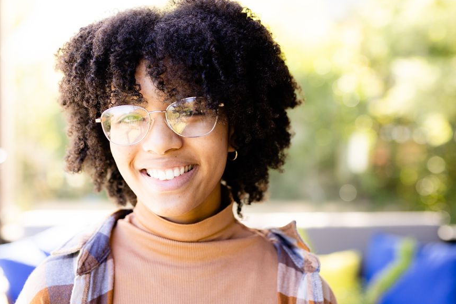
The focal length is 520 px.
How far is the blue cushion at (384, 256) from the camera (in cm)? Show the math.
Endpoints: (388, 234), (367, 283)
Actual size ≈ 35.6 cm
Apparent size = √((388 - 367)² + (283 - 234)²) = 53 px
Depth = focal length × actual size / apparent size = 520 × 35.6 / 53 = 349.3 cm
